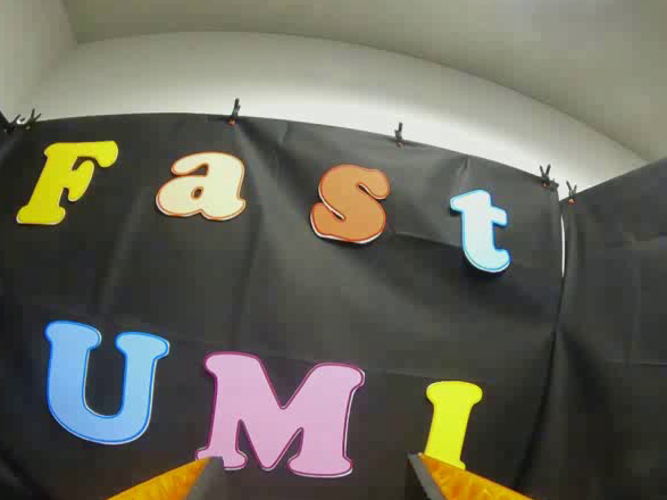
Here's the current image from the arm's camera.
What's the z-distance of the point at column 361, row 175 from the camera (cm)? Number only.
106.0

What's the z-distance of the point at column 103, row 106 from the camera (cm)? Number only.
124.6

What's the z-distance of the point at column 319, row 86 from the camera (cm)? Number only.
142.1

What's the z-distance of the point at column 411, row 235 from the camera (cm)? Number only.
100.0

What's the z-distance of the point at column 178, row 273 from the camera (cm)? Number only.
84.6

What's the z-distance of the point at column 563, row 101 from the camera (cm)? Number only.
169.4

